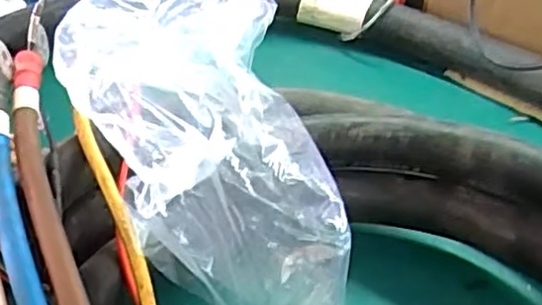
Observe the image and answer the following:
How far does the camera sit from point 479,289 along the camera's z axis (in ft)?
1.611

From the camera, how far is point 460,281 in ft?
1.627

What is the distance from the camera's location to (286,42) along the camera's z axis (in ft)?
2.367

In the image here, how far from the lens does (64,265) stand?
39.6cm

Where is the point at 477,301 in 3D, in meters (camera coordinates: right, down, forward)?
(0.144, 0.104, 0.485)

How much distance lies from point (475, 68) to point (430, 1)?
89mm

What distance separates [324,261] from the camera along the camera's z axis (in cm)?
42.3

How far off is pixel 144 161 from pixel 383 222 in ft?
0.635

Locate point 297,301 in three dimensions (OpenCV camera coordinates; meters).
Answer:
(0.017, 0.094, 0.433)

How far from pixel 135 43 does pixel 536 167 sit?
0.295 metres

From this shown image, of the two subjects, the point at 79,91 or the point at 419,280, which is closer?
the point at 79,91

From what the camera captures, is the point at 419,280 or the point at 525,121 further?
the point at 525,121

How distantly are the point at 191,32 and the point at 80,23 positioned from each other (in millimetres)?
85

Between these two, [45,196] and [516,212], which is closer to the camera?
[45,196]

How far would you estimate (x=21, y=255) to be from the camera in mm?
393

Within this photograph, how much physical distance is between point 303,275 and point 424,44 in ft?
1.065

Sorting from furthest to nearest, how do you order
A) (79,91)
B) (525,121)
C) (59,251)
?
(525,121) > (79,91) > (59,251)

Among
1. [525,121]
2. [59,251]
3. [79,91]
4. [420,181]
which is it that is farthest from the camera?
[525,121]

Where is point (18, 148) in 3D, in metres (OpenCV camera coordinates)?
(-0.166, -0.003, 0.443)

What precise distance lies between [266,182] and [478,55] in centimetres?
28.6

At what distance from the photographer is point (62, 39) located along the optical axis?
1.595ft

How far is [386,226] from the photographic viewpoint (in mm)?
523

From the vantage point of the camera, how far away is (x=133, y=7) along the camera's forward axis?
21.00 inches
